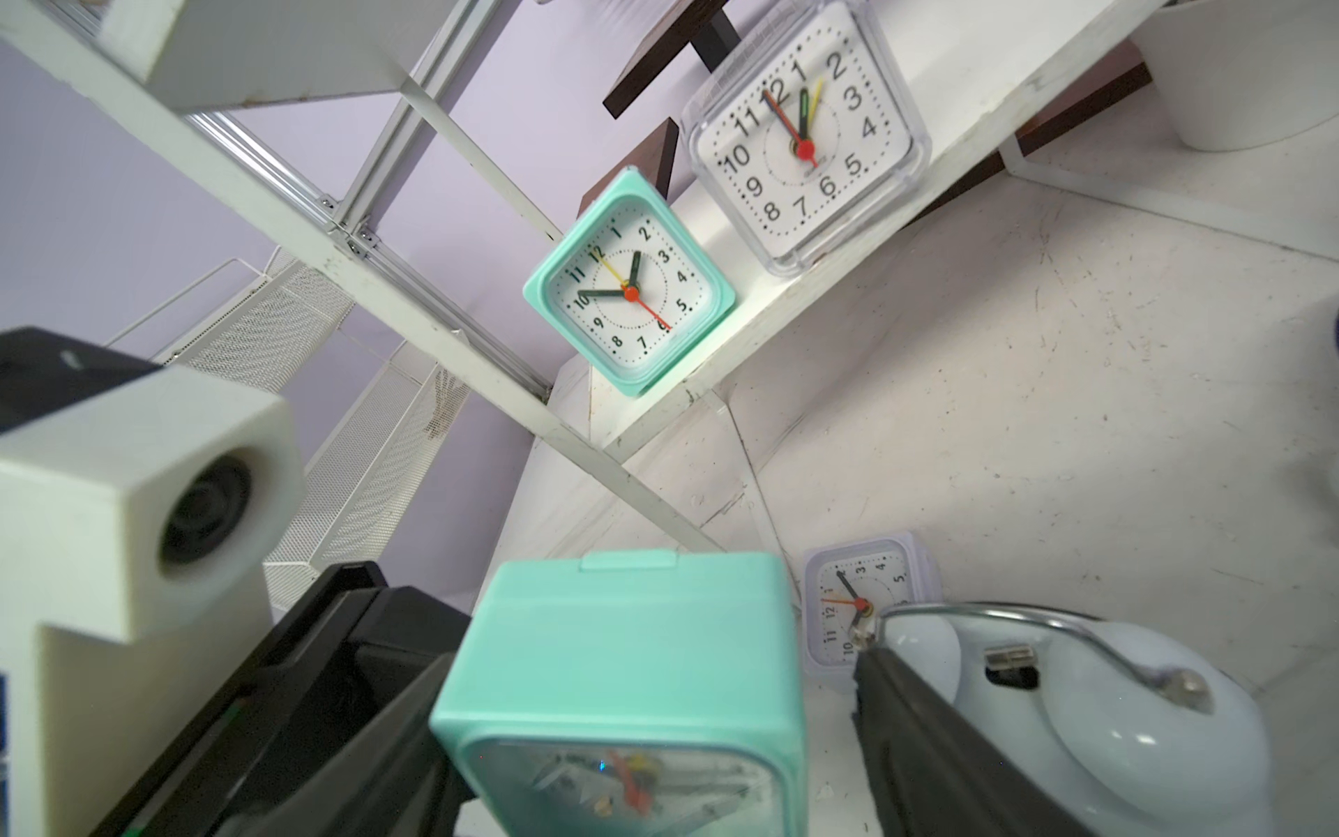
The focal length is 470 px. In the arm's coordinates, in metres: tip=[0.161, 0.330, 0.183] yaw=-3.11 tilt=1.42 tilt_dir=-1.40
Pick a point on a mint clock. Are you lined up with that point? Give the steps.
Mint clock: at (623, 637)
Going straight down, the gripper lands at: (664, 676)
Error right in the picture ≈ 0.013 m (as if seen from straight overhead; perspective puts the point's pixel left of the landing spot)
Error up in the picture ≈ -0.005 m (as if seen from straight overhead; perspective puts the point's pixel above the landing spot)
Picture right, in the arm's axes = (cos(yaw), sin(yaw)) = (cos(-3.11), sin(-3.11)) = (-1.000, -0.032)
Picture up, in the arm's axes = (-sin(yaw), cos(yaw)) = (0.032, -1.000)
Move = error right · picture right + error up · picture up = 0.013 · (-1.000, -0.032) + (-0.005) · (0.032, -1.000) = (-0.013, 0.005) m
Goal = tip + move = (0.161, 0.330) + (-0.013, 0.005) = (0.148, 0.335) m
Distance to move = √((-0.013)² + 0.005²) = 0.014 m
Lined up (within 0.02 m)? 0.014 < 0.02, so yes
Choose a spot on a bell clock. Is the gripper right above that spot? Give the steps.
Bell clock: at (1130, 696)
Going straight down, the gripper lands at: (664, 676)
Error right in the picture ≈ 0.067 m
Error up in the picture ≈ 0.001 m
Picture right, in the arm's axes = (cos(yaw), sin(yaw)) = (cos(-3.11), sin(-3.11)) = (-1.000, -0.032)
Picture up, in the arm's axes = (-sin(yaw), cos(yaw)) = (0.032, -1.000)
Move = error right · picture right + error up · picture up = 0.067 · (-1.000, -0.032) + 0.001 · (0.032, -1.000) = (-0.067, -0.003) m
Goal = tip + move = (0.161, 0.330) + (-0.067, -0.003) = (0.094, 0.327) m
Distance to move = √((-0.067)² + (-0.003)²) = 0.067 m
Lined up (within 0.02 m)? 0.067 ≥ 0.02, so no
